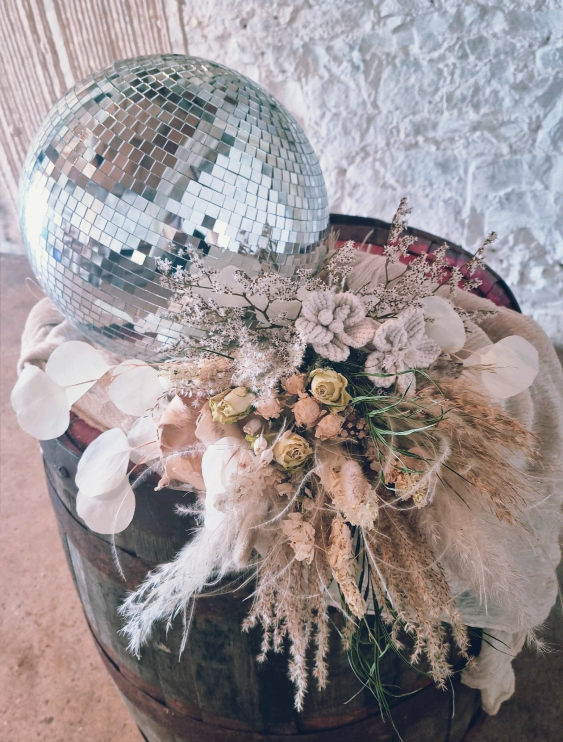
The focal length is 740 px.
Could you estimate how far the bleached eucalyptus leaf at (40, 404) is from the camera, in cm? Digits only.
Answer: 72.5
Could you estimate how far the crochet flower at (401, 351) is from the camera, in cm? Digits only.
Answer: 64.7
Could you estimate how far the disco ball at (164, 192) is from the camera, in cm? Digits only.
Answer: 68.5
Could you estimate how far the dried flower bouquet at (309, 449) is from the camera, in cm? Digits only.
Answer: 63.1
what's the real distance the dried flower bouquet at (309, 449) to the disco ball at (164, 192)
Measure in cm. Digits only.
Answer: 27.4
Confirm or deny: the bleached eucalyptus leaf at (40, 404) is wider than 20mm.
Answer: yep
